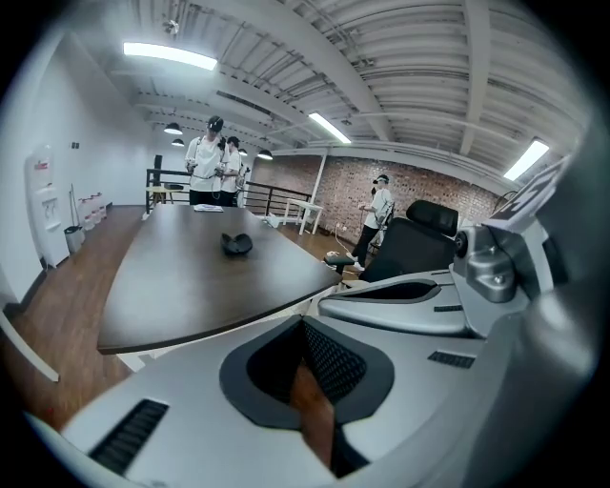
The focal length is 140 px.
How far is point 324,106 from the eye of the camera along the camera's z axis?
7.975ft

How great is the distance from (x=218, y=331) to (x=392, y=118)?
3.767 meters

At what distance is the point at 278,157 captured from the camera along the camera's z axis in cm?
591.8

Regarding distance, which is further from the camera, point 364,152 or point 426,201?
point 364,152

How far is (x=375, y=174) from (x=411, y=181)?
926mm

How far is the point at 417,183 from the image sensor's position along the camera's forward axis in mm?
2589

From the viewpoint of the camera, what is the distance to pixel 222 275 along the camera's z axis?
429mm

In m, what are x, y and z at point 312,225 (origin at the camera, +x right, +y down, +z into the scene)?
(0.348, -0.418, 4.402)

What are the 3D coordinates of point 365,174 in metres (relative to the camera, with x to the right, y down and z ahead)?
(1.732, -1.718, 3.480)

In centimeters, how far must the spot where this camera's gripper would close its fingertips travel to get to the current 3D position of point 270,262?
49.7

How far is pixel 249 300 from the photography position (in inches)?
14.54

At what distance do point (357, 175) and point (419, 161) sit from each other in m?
1.612

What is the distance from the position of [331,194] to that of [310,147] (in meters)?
2.017

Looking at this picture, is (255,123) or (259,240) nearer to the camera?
(259,240)

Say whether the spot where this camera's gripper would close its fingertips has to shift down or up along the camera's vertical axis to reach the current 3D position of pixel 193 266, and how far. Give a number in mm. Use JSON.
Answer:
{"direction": "down", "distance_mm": 41}

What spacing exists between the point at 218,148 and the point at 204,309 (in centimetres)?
168.9

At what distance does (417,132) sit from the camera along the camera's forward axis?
6.913 feet

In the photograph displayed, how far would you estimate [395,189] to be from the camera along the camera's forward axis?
9.782 feet

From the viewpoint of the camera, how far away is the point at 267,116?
2.919 meters

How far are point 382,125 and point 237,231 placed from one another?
3190mm

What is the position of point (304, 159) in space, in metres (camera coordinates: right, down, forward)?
(0.137, -2.927, 4.911)

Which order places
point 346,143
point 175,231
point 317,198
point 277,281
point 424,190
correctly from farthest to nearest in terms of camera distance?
point 317,198 > point 346,143 > point 424,190 > point 175,231 > point 277,281

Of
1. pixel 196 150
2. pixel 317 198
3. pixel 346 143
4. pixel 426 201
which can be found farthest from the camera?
pixel 317 198

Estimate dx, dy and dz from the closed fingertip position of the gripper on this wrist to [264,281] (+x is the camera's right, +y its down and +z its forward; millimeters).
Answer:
(-130, 91, 356)

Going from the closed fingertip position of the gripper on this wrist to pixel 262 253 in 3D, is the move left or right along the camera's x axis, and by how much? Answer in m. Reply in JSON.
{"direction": "left", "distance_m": 0.184}

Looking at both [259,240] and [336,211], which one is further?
[336,211]

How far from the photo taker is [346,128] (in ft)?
10.382
